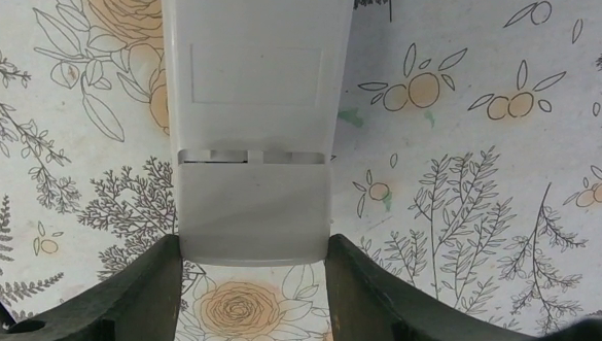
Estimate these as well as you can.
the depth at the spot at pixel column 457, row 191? I'd estimate 185 mm.
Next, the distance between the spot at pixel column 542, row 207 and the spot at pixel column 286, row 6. It's about 141 mm.
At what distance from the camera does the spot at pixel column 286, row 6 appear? Its depth is about 120 mm.
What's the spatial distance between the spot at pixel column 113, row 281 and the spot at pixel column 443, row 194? Estimated: 134 mm.
